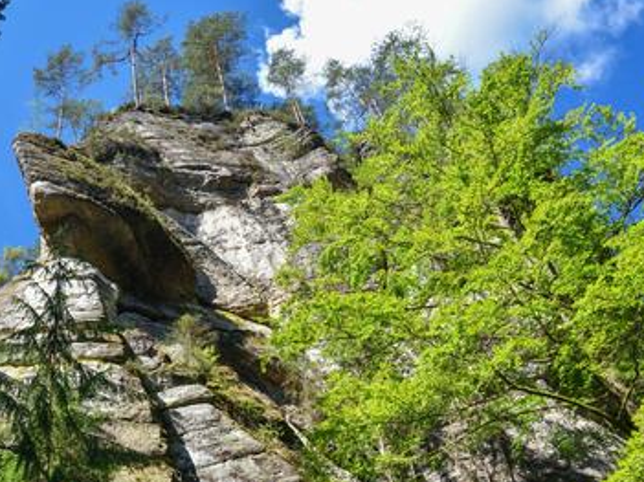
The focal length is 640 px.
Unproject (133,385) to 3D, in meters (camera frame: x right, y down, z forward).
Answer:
(-4.46, 3.42, 14.45)

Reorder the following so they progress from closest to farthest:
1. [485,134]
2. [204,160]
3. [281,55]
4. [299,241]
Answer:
1. [485,134]
2. [299,241]
3. [204,160]
4. [281,55]

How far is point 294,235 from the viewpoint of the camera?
1151 centimetres

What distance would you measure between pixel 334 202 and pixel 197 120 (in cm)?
2715

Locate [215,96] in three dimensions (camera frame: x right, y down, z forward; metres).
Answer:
(-7.31, -9.73, 43.75)

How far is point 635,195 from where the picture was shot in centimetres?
890

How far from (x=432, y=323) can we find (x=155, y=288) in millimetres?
15992

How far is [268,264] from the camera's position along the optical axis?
2743 cm

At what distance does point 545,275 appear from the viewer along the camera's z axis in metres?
8.02

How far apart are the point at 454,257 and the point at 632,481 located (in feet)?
12.6

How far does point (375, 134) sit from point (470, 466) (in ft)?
31.3

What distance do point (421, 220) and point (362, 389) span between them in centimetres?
335

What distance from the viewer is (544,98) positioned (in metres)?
10.3

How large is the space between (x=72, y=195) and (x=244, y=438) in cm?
1039

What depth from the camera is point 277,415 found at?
17.7 metres

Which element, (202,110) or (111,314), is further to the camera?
(202,110)

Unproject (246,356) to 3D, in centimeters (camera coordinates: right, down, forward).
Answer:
(-255, 389, 2125)

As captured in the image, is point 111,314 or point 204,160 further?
point 204,160

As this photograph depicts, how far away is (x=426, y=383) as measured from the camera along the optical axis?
307 inches

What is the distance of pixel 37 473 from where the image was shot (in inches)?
301

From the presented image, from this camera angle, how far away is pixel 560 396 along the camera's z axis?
8313mm

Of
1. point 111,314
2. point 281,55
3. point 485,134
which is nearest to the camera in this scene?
point 485,134

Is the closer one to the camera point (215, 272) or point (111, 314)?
point (111, 314)
